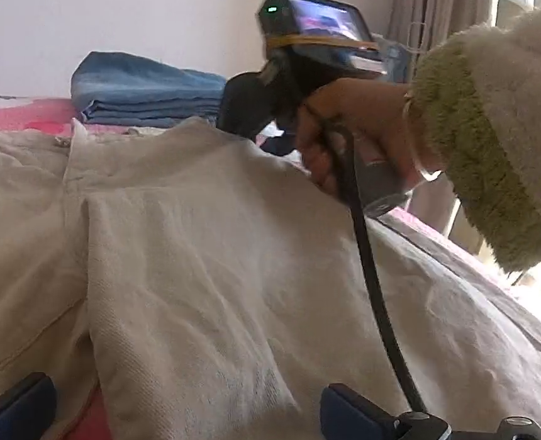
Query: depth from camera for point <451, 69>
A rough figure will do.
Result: 10 inches.
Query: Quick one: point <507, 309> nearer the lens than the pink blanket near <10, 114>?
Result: Yes.
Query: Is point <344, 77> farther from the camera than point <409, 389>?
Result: Yes.
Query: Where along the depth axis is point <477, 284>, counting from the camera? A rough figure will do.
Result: 10 inches.
